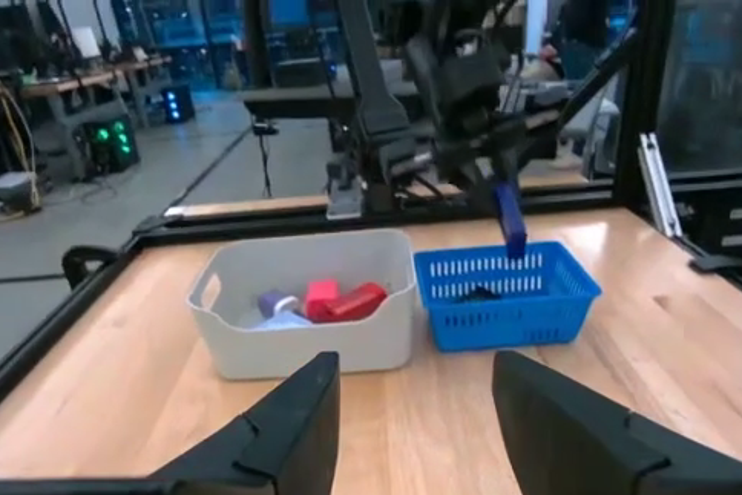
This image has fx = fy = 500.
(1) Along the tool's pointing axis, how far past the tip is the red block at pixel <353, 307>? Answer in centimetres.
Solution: 32.5 cm or so.
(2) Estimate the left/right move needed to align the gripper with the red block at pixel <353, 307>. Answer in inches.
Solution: It comes to 1.0 in left.
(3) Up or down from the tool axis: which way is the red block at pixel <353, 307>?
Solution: The gripper should go down.
